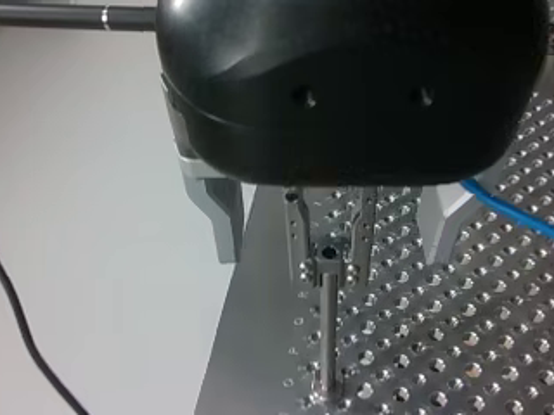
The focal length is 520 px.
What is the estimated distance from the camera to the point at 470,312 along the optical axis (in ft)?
1.057

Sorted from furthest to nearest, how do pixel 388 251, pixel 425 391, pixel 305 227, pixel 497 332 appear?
pixel 388 251, pixel 497 332, pixel 425 391, pixel 305 227

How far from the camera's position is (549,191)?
382 mm

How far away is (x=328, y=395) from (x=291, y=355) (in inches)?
1.28

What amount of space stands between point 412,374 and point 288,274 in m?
0.102

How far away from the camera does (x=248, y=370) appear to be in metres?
0.304

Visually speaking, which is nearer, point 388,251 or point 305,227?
point 305,227

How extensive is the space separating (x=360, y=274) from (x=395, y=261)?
0.152 meters

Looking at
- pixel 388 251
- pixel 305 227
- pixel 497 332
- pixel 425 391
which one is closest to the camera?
pixel 305 227

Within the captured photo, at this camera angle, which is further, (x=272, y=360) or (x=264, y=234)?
(x=264, y=234)

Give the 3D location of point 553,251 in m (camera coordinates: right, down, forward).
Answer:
(0.184, 0.029, 0.345)

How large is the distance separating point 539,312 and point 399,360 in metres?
0.093

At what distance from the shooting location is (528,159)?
40.6 cm

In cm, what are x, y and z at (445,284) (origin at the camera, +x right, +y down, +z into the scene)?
(10.9, 5.0, 33.4)

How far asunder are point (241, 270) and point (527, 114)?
281 millimetres

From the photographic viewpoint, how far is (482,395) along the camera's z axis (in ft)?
0.930

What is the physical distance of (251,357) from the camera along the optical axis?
0.310 m

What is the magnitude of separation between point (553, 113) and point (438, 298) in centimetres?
22.3

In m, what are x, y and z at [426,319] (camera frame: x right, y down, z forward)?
(0.092, 0.068, 0.318)

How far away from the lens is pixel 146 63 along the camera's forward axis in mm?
585

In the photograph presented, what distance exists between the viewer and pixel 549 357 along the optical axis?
0.968 ft

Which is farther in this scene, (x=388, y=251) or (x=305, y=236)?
(x=388, y=251)

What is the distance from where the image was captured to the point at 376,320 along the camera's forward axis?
319mm
